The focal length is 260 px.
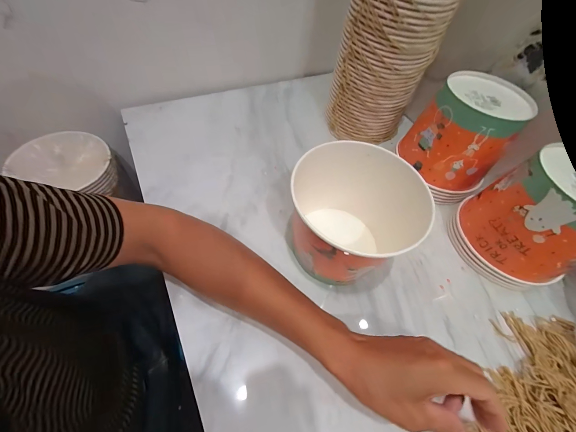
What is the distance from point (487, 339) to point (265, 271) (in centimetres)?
31.2

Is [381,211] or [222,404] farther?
[381,211]

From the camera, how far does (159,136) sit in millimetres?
505

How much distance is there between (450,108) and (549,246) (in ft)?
0.725

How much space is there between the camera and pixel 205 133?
0.511 meters

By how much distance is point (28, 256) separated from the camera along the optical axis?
0.210m

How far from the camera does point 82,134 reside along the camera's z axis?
515 mm

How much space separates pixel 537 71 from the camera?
387 millimetres

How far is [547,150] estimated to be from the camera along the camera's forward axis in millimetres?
327

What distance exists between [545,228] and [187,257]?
0.421 m

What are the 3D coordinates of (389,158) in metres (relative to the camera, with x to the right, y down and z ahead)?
(0.136, -0.077, 0.341)

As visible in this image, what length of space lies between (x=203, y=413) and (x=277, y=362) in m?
0.090

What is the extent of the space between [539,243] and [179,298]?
1.527 feet

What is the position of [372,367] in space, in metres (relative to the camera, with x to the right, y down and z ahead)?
(0.073, 0.132, 0.223)

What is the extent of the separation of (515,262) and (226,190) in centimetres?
44.3

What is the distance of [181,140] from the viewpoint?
1.638 feet

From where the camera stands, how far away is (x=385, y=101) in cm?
47.9

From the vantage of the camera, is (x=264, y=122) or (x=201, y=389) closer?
(x=201, y=389)

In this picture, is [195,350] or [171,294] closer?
[195,350]

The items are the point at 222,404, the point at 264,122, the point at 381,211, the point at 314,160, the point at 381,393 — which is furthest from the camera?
the point at 264,122

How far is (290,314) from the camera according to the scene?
0.246 meters

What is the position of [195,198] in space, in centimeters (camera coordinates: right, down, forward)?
(-15.6, -2.9, 43.1)

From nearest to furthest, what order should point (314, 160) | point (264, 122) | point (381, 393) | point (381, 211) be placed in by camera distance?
point (381, 393)
point (314, 160)
point (381, 211)
point (264, 122)
